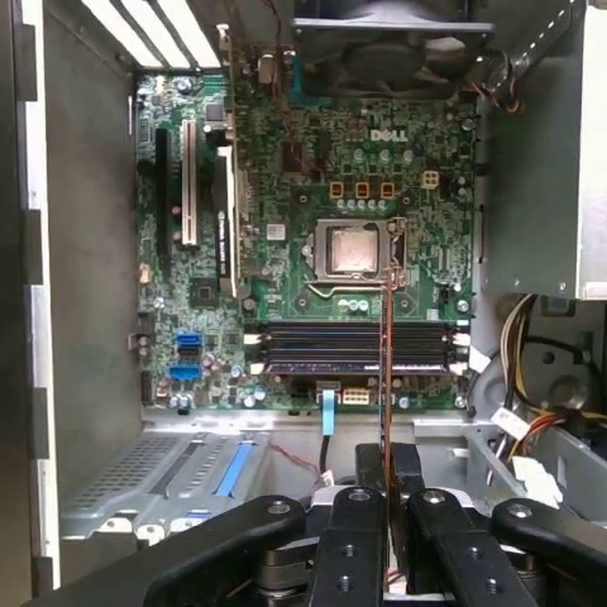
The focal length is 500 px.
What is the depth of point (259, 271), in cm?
36.4
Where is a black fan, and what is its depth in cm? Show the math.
Pixel: (398, 49)
Edges: (296, 49), (482, 49)
Apparent size = 482 - 296 = 186 px
Actual size ≈ 9.0 cm
Distance = focal length * actual size / apparent size = 500 * 9.0 / 186 = 24.2 cm
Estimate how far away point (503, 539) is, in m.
0.106
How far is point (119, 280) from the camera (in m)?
0.340
